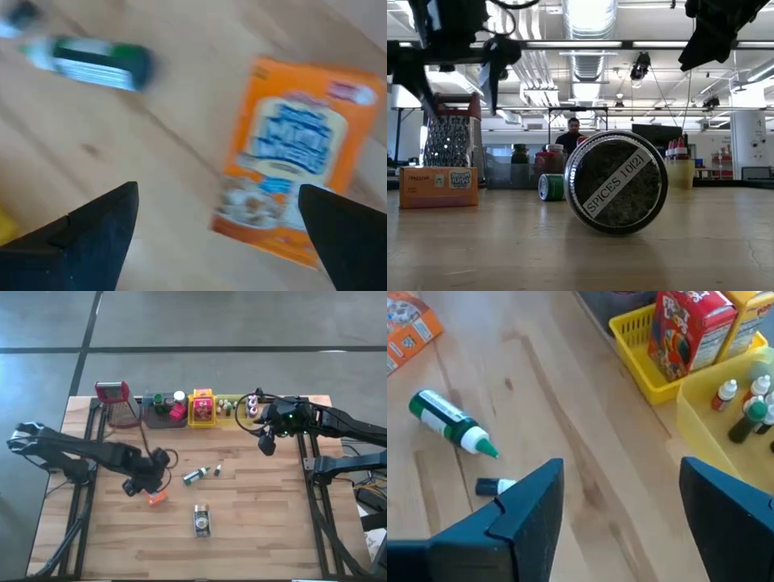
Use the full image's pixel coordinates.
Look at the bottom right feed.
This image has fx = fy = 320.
TCP lateral offset to the green-capped bottle at (448, 421) - 6.7 inches to the left
